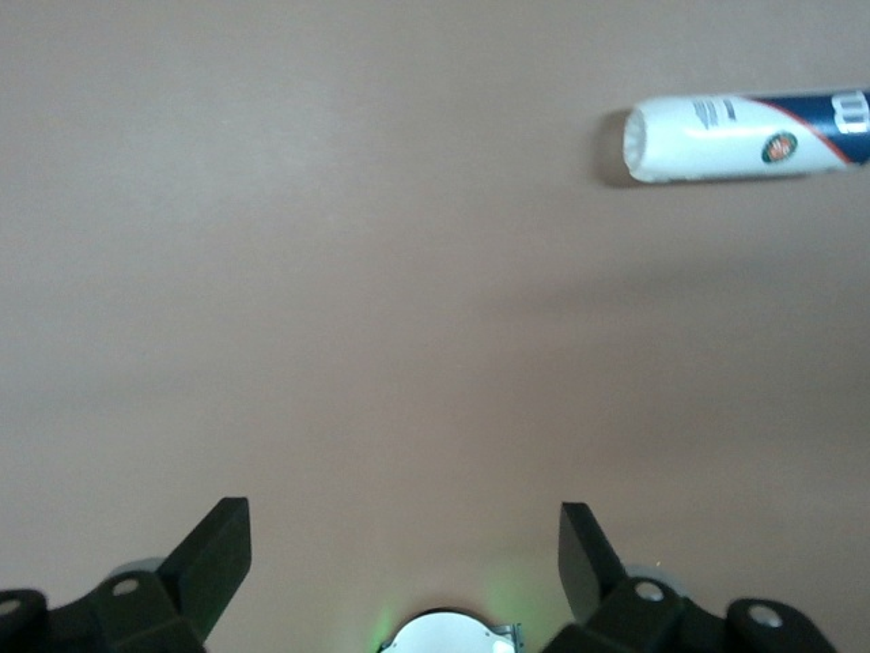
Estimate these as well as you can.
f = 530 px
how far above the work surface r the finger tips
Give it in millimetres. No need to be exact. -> About 426mm
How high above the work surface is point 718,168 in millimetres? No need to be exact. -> About 66mm
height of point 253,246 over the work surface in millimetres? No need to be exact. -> About 0mm
